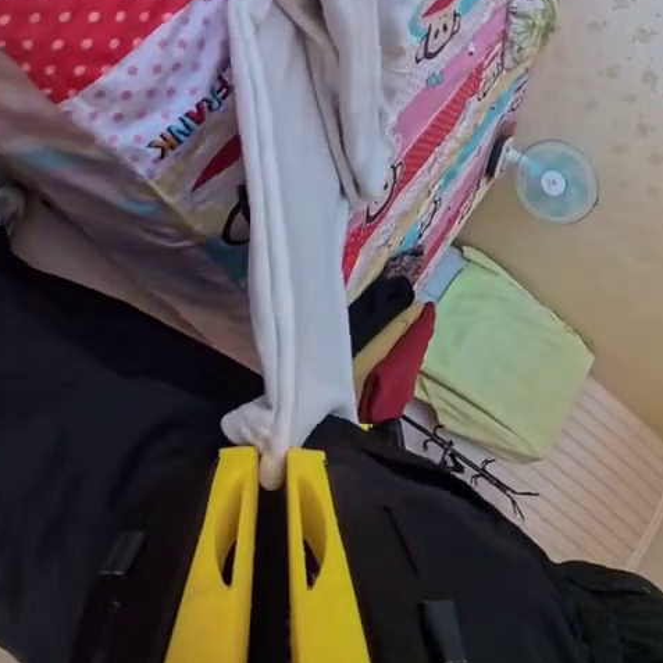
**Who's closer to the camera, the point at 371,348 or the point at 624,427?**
The point at 371,348

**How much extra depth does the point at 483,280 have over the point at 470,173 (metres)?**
1.02 m

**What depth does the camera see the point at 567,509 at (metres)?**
2.19 m

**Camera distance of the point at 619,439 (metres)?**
2.36 m

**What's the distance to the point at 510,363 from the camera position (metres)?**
2.26 m

